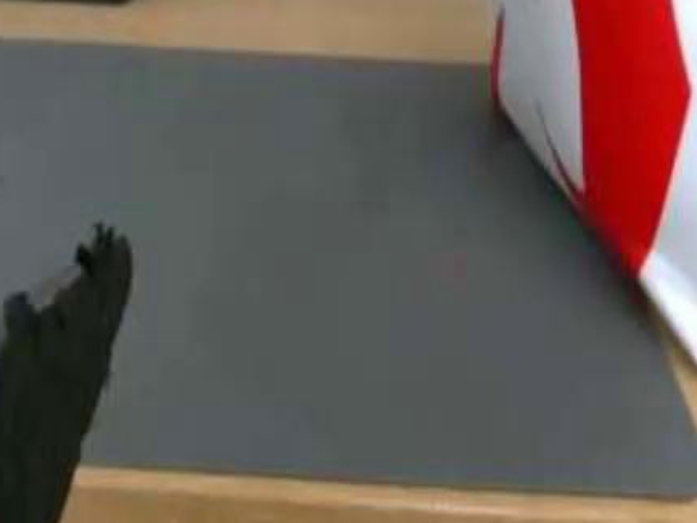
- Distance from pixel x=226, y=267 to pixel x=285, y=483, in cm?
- My estimate is 12.0 cm.
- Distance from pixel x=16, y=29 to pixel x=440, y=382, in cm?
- My estimate is 49.8 cm.
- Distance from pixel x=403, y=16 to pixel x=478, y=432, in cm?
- My estimate is 48.9 cm.
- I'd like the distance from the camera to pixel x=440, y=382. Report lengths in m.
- The camera is 0.299 m from pixel x=440, y=382.
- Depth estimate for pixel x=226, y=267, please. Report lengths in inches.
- It's 14.3 in away.
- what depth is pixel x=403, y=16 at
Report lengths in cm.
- I'd estimate 71.7 cm.
